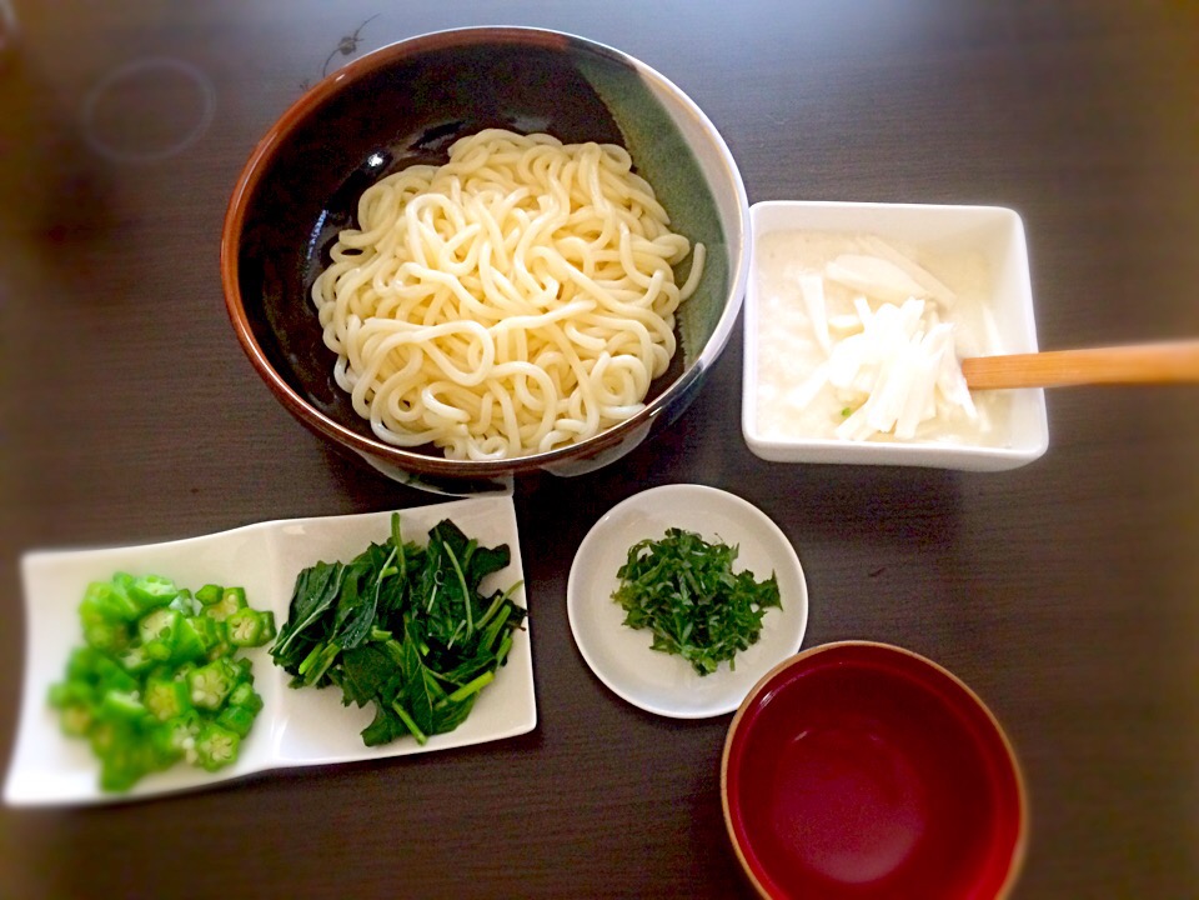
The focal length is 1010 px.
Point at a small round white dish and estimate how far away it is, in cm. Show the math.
Position in the image: (633, 646)
Opposite edges: (596, 674), (771, 521)
Apparent size = √((771 - 596)² + (674 - 521)²) = 232 px
True size ≈ 8.8 cm
Distance = focal length · true size / apparent size = 1010 · 8.8 / 232 = 38.3 cm
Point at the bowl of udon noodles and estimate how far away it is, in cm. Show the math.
Position in the image: (487, 256)
Opposite edges: (225, 283), (746, 226)
Apparent size = √((746 - 225)² + (283 - 226)²) = 524 px
True size ≈ 20.3 cm
Distance = focal length · true size / apparent size = 1010 · 20.3 / 524 = 39.1 cm
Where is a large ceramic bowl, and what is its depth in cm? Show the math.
Position in the image: (424, 129)
Opposite edges: (221, 256), (735, 163)
Apparent size = √((735 - 221)² + (256 - 163)²) = 522 px
True size ≈ 20.0 cm
Distance = focal length · true size / apparent size = 1010 · 20.0 / 522 = 38.7 cm
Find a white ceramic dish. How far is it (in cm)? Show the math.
Position in the image: (934, 239)
Opposite edges: (752, 206), (1047, 429)
Apparent size = √((1047 - 752)² + (429 - 206)²) = 370 px
True size ≈ 14.5 cm
Distance = focal length · true size / apparent size = 1010 · 14.5 / 370 = 39.6 cm
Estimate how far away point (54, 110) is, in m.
0.387
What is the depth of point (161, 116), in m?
0.452
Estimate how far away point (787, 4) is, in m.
0.493
